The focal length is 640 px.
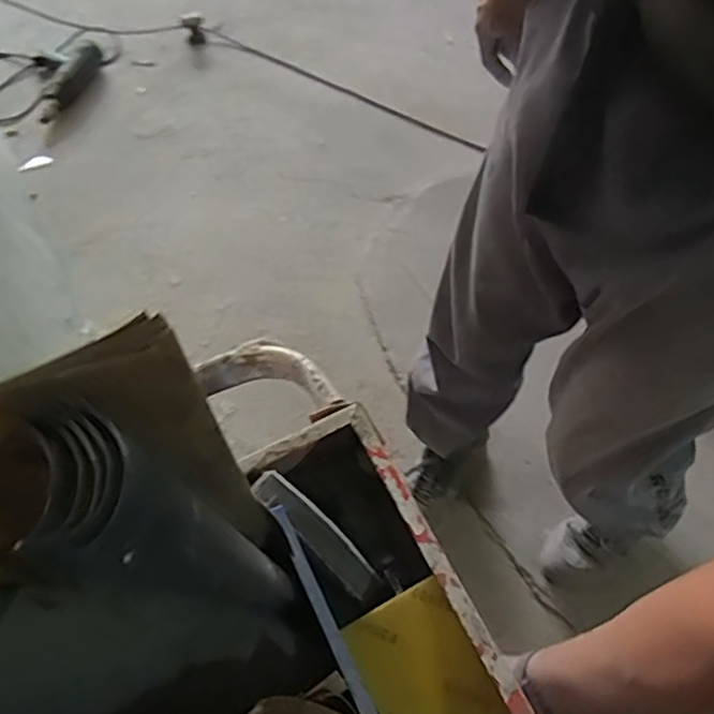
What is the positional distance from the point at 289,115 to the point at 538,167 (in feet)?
3.835

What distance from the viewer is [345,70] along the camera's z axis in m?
1.668

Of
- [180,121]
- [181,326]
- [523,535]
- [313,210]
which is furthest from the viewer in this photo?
[180,121]

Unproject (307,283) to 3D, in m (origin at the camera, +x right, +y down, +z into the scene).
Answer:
(-0.104, -0.154, 1.341)

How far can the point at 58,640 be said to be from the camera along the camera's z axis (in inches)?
8.88

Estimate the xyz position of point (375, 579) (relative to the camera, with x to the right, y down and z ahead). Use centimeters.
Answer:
(1.2, 13.7, 39.5)

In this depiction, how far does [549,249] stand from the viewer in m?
0.573

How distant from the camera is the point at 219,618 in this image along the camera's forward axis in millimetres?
267

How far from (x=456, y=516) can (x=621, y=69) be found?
74.0cm

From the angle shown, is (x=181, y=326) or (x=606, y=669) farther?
(x=181, y=326)

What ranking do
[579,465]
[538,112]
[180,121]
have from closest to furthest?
[538,112] → [579,465] → [180,121]

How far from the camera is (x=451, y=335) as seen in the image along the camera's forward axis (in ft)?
2.558

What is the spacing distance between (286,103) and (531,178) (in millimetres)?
1204

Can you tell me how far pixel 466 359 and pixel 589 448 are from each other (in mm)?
178

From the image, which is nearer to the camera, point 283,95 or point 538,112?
point 538,112

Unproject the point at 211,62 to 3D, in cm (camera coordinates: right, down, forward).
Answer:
(-38.8, -78.5, 170.7)

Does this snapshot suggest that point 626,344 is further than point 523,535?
No

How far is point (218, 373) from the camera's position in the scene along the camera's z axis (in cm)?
46.6

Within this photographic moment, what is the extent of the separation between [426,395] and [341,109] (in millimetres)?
961

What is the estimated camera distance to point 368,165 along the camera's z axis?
1.483 meters

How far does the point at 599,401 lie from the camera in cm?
62.9

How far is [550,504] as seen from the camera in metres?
1.077

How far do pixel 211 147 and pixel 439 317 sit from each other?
3.272ft
